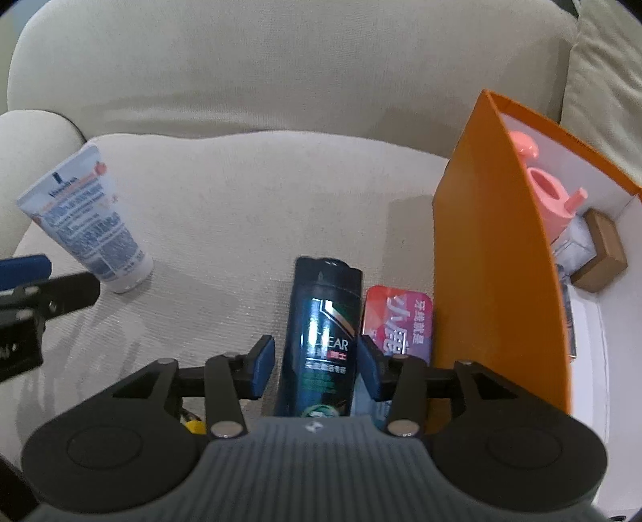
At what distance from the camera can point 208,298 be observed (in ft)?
0.61

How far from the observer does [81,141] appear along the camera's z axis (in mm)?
328

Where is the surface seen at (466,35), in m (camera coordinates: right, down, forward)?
(0.162, -0.266, 0.232)

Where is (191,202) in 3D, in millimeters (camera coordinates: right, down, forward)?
(-110, -57, 231)

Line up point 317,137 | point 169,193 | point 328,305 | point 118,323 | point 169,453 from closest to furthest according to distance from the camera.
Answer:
point 169,453 < point 328,305 < point 118,323 < point 169,193 < point 317,137

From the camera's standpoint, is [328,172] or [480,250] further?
[328,172]

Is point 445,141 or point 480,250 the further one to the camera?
point 445,141

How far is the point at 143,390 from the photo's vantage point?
0.07 metres

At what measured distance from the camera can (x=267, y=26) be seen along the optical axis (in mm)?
245

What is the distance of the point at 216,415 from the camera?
6.0 centimetres

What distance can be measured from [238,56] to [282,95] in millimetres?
72

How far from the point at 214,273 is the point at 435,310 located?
15.0 centimetres

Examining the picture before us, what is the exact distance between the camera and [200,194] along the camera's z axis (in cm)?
23.8

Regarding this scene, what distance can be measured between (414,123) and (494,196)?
0.22 metres

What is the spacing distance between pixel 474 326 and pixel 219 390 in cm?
11.9

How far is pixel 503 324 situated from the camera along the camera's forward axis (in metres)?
0.11

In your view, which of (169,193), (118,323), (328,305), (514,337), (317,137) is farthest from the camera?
(317,137)

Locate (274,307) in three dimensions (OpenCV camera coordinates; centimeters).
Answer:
(-3.0, 2.2, 18.6)

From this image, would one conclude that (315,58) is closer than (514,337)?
No

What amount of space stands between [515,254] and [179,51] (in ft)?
1.27

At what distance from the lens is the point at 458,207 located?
0.19 meters

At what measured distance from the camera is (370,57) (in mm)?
265

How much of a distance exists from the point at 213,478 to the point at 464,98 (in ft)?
1.26
